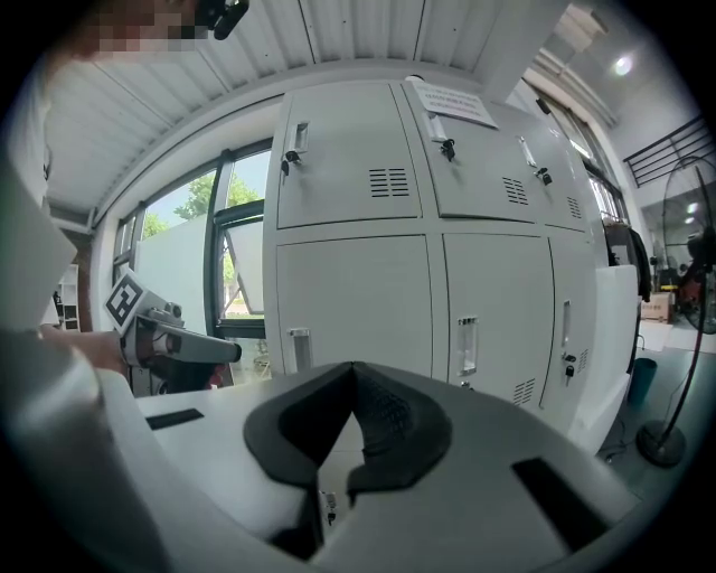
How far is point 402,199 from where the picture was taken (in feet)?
0.90

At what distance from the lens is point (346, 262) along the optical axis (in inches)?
10.82

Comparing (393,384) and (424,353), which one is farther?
(424,353)

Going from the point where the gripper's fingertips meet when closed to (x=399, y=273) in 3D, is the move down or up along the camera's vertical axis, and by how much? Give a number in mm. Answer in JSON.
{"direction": "up", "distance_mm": 67}

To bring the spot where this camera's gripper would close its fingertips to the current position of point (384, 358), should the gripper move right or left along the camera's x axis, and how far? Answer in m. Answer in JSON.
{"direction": "right", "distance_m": 0.053}

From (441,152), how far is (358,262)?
27.8 cm

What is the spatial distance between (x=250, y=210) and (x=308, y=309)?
1150 millimetres

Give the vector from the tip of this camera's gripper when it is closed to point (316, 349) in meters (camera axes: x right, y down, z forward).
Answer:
(-0.061, 0.062, 0.165)

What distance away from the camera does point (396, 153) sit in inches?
10.91

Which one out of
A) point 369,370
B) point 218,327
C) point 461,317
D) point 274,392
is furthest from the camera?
point 218,327

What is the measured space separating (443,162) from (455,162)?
2.8 cm

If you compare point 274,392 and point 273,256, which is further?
point 273,256

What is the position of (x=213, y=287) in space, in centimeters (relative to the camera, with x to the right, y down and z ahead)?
(-105.2, 3.8, 102.6)

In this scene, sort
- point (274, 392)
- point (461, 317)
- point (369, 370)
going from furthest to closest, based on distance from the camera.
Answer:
point (461, 317)
point (369, 370)
point (274, 392)

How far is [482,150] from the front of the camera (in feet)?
0.87

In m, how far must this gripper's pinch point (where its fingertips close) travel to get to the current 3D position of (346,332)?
0.17

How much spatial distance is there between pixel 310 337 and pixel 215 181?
63.52 inches

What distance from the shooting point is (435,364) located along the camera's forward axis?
258 mm

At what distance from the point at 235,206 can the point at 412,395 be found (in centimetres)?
147.4

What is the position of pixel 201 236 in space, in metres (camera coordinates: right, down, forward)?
(-1.338, -0.392, 1.139)

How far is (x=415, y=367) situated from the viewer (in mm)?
261

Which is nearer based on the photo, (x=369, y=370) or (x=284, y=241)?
(x=369, y=370)

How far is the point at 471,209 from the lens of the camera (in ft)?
0.86

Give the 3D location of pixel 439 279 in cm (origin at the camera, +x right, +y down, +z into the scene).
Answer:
(13.8, -0.4, 26.5)

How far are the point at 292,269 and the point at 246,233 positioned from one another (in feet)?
3.98

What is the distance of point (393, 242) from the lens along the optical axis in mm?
272

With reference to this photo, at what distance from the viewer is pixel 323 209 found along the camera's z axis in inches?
11.05
